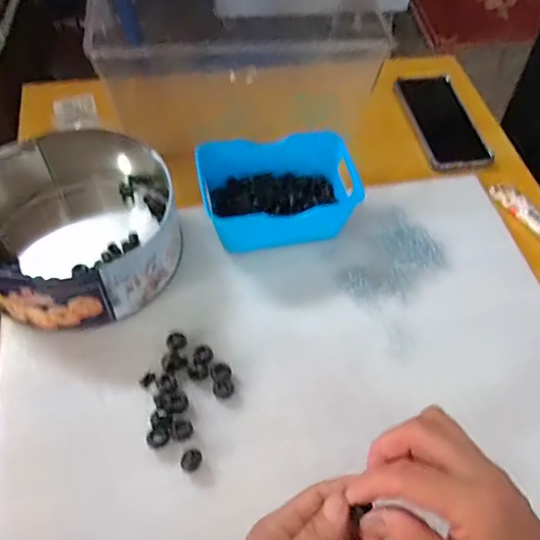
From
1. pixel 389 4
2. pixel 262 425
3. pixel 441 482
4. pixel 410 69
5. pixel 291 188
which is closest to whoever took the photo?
pixel 441 482

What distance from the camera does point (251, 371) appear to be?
45.4 centimetres

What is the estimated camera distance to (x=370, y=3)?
1567 millimetres

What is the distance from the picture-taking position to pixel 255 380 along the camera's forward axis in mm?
450

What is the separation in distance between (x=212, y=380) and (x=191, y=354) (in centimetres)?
3.1

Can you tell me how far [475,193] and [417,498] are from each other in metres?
0.383

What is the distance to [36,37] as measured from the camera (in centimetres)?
112.6

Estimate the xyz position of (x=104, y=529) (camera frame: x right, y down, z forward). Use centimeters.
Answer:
(-11.8, 18.5, 37.0)

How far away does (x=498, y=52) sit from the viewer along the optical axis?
64.02 inches

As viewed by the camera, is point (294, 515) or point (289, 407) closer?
point (294, 515)

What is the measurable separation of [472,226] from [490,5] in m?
1.425

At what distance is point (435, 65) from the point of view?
0.738 meters

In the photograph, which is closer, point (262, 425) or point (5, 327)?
point (262, 425)

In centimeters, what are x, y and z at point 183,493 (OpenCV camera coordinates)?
(-6.6, 17.1, 39.5)

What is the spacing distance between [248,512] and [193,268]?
229mm

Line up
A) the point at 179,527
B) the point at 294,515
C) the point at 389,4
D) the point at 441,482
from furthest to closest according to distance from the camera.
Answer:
the point at 389,4 > the point at 179,527 > the point at 294,515 > the point at 441,482

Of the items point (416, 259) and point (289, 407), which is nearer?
point (289, 407)

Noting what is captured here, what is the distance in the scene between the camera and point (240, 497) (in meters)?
0.398

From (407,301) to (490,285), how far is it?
88 mm

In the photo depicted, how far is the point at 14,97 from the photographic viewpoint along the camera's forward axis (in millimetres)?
1140

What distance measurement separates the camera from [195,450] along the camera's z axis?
401mm

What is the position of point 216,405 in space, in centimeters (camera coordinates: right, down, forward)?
(-4.5, 11.3, 43.3)

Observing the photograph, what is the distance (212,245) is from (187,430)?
18.9 centimetres
